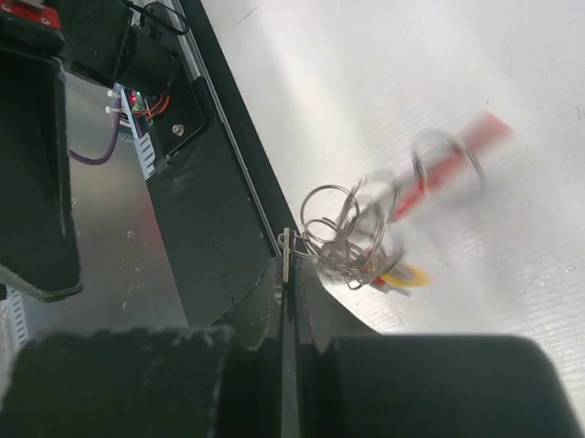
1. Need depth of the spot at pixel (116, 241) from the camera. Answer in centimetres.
About 46.0 centimetres from the camera.
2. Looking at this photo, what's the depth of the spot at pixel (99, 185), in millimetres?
Looks like 488 millimetres.
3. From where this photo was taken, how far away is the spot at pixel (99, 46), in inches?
Roughly 12.7 inches.
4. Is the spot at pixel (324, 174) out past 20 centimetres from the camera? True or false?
true
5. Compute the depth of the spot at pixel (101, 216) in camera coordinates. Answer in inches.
18.9 inches from the camera.
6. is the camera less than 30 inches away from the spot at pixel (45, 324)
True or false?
true
